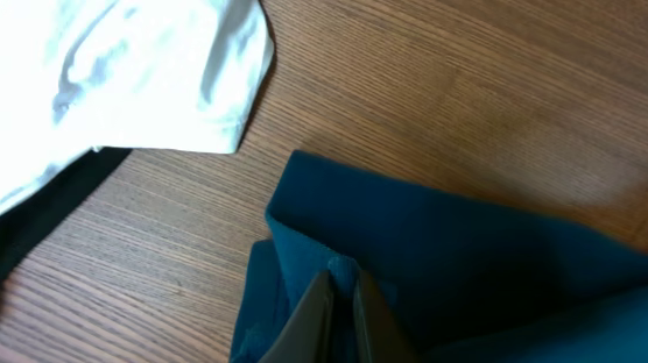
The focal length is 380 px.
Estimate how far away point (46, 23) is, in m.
0.18
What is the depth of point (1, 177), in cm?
19.8
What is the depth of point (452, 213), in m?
0.24
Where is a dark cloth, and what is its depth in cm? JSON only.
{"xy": [25, 225], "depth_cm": 22.4}
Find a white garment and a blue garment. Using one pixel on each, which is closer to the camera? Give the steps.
White garment: pixel (122, 43), depth ≈ 18.1 cm
Blue garment: pixel (514, 287), depth ≈ 24.3 cm
Comparison: 18.1 < 24.3
Closer: white garment
